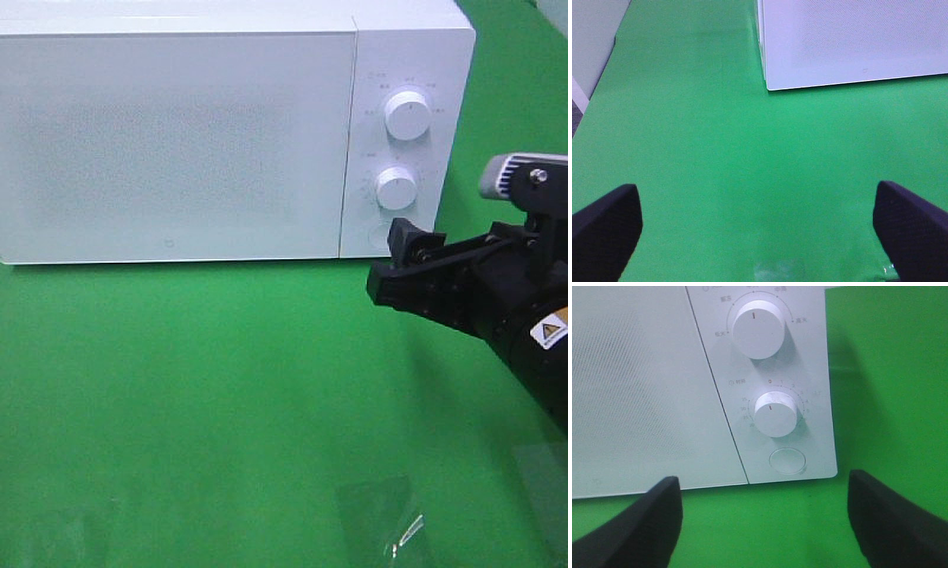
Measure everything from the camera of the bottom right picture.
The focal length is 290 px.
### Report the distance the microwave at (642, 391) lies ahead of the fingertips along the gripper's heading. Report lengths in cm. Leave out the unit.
14.1

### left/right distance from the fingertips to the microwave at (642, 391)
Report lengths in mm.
left 96

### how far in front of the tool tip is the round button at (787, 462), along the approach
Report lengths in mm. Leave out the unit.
152

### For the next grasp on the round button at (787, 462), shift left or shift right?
right

